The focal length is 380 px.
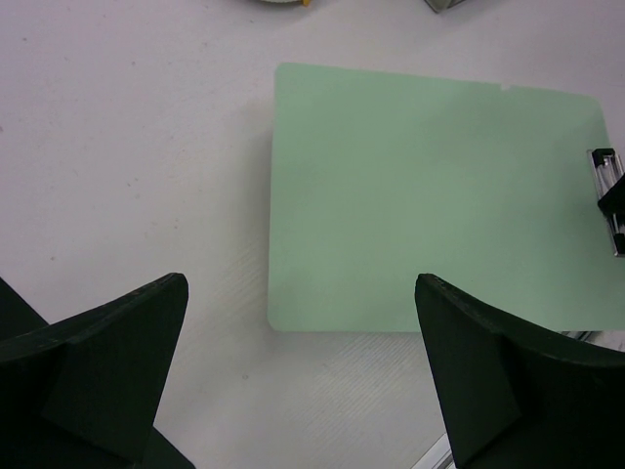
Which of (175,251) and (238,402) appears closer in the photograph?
(238,402)

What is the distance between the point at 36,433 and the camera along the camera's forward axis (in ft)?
0.234

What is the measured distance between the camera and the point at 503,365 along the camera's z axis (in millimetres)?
81

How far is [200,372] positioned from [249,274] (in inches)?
3.56

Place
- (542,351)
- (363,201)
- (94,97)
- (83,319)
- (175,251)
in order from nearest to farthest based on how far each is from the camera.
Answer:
(542,351) → (83,319) → (363,201) → (175,251) → (94,97)

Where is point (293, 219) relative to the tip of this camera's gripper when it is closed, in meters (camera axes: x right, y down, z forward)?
(-0.010, -0.031, 0.135)

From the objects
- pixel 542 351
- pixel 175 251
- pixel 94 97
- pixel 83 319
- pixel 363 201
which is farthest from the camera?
pixel 94 97

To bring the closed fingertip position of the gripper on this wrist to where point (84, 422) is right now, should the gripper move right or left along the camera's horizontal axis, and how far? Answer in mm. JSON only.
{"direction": "left", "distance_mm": 46}

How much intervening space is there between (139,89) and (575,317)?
1.442 ft

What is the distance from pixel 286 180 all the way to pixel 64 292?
204 mm

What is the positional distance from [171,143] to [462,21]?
382mm

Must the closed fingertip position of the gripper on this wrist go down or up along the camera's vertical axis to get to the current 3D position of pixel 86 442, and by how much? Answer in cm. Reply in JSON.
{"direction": "down", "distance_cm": 3.0}

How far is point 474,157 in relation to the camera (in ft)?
1.041

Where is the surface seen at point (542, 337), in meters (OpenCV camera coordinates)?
(0.050, 0.022, 0.084)

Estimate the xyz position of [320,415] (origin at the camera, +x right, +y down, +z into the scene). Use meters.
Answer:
(0.005, 0.147, 0.317)

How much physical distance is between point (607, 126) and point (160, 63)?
1.708 feet

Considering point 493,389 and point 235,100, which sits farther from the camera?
point 235,100

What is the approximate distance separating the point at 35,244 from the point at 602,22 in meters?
0.715

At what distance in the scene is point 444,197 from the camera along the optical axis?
0.306 m

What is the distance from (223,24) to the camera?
0.406 meters

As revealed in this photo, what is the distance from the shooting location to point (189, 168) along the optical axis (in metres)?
0.356

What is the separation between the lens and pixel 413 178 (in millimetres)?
304

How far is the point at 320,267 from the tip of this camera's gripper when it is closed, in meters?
0.133

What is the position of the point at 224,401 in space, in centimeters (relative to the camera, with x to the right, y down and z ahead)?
(-7.4, 13.1, 30.8)

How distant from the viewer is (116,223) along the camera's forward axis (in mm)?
331

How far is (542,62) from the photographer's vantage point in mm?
472

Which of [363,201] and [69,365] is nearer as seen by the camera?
[69,365]
